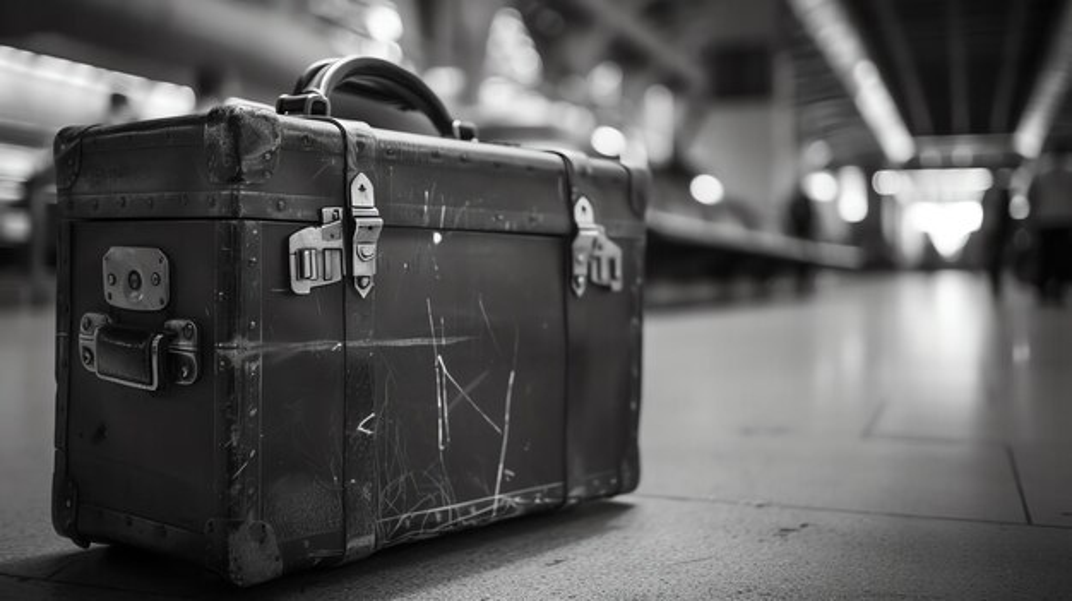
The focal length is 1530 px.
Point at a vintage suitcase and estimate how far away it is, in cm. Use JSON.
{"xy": [336, 331], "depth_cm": 116.9}
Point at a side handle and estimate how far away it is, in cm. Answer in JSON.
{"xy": [139, 353], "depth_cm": 113.4}
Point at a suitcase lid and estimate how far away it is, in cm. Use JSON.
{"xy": [333, 165], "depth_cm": 116.5}
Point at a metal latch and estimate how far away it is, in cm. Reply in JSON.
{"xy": [363, 233], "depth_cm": 117.6}
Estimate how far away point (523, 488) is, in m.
1.33
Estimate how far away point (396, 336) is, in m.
1.22
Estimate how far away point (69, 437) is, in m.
1.22
